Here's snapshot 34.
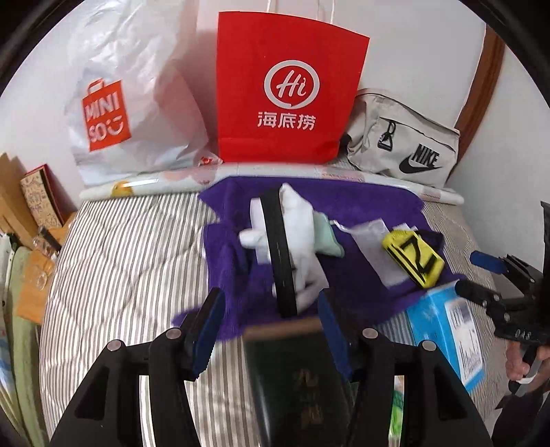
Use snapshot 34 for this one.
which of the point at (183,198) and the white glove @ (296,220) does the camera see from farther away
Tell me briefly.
My answer is the point at (183,198).
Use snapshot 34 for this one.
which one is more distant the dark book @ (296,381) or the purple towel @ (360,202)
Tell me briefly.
The more distant is the purple towel.
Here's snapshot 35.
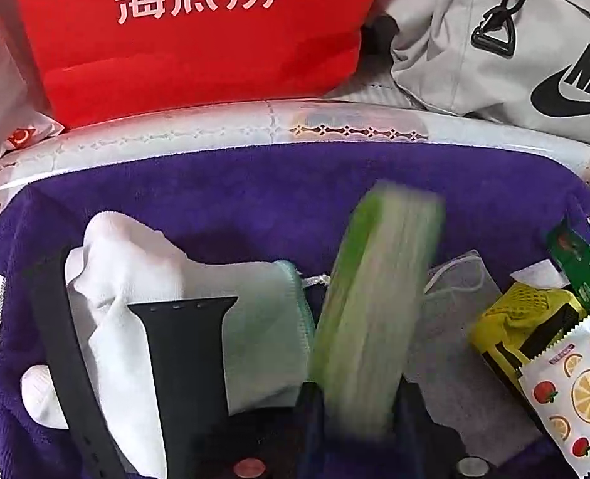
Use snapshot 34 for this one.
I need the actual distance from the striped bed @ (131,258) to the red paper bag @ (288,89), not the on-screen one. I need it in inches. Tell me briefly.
Just about 13.1 in.
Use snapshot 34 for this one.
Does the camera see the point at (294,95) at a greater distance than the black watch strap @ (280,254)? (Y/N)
Y
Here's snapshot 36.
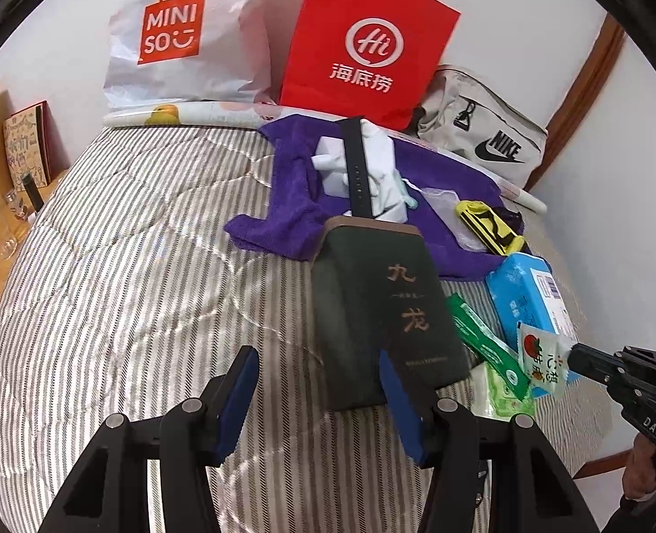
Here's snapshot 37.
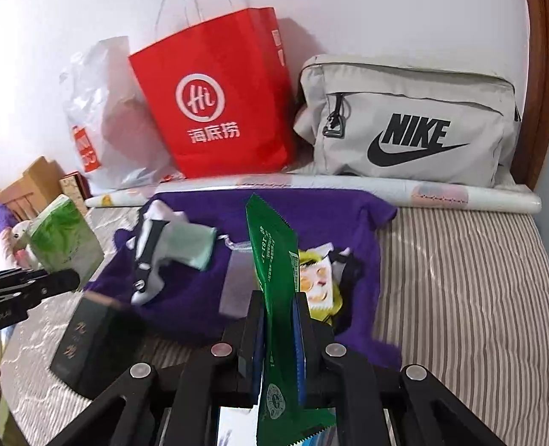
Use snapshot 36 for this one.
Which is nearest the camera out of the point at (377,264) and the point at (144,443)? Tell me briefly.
The point at (144,443) is closer to the camera.
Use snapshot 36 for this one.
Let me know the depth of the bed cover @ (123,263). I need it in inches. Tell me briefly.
I'd estimate 7.1 in.
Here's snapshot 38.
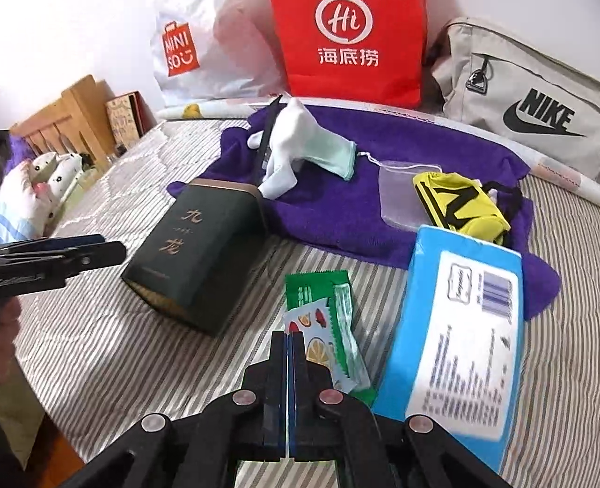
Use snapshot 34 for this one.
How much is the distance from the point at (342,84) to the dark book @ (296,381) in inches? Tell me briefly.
I'd say 15.2 in.
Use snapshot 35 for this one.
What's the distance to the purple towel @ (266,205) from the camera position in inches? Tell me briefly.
About 7.8 in.
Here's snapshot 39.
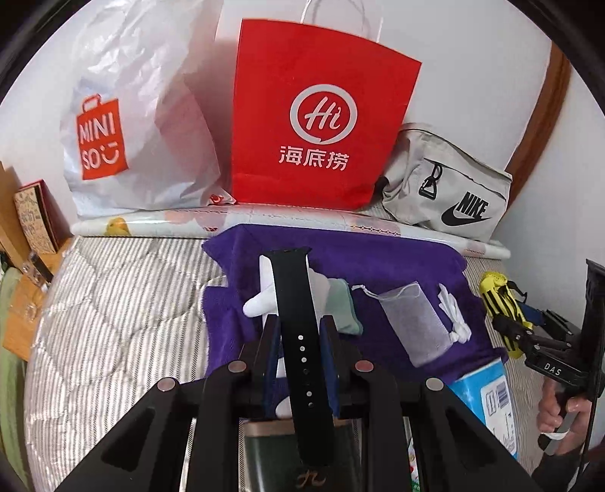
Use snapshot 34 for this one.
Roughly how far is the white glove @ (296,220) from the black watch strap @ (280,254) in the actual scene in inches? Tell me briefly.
Around 1.5 in, point to point.
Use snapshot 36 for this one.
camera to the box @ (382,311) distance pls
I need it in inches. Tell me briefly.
5.9 in or so.
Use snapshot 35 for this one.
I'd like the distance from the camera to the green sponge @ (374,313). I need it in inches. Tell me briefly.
The green sponge @ (374,313) sits about 4.3 in away.
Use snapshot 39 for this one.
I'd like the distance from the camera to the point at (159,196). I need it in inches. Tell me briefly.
Maybe 10.0 in.
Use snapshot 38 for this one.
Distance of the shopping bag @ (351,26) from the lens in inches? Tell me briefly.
Its depth is about 13.1 in.
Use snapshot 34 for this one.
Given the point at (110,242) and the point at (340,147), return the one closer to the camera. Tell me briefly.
That would be the point at (110,242).
